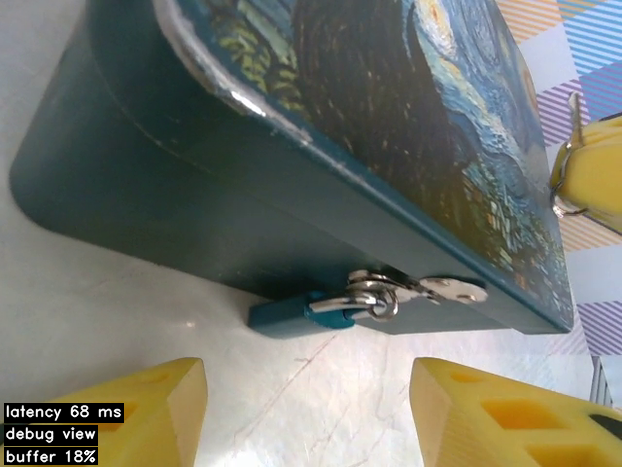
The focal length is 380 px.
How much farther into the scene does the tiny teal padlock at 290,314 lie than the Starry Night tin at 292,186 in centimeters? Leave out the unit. 6.0
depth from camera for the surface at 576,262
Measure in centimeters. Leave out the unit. 61.7
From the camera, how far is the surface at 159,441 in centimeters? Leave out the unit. 6.6
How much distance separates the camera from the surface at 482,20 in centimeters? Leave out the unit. 12.9
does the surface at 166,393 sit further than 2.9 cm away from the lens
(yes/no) Yes
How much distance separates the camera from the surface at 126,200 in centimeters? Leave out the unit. 7.1
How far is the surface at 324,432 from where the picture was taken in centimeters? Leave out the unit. 13.9
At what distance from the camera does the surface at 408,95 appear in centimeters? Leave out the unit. 7.0
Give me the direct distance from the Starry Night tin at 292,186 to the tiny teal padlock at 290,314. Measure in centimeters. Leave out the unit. 6.7
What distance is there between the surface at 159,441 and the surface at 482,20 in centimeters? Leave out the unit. 15.3
